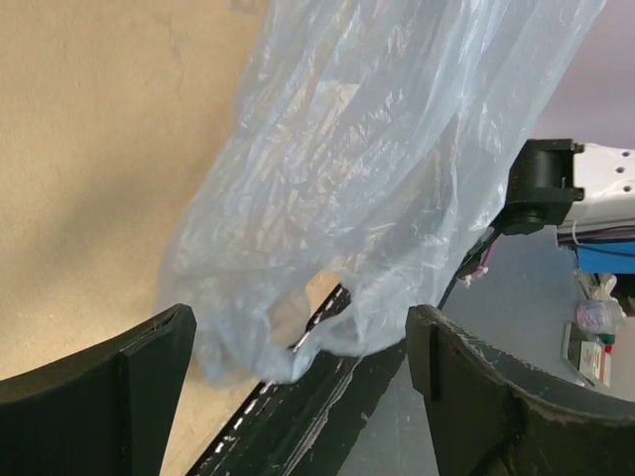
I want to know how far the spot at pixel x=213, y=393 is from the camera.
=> Close to 31.0 centimetres.
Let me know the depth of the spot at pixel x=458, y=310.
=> Roughly 51.6 centimetres from the viewpoint.
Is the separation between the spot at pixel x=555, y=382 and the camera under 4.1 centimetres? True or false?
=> false
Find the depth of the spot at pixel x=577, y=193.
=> Looks like 37.3 centimetres.
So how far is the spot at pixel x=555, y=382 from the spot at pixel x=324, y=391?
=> It's about 30.8 centimetres.
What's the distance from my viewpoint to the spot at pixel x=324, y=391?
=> Close to 36.9 centimetres.
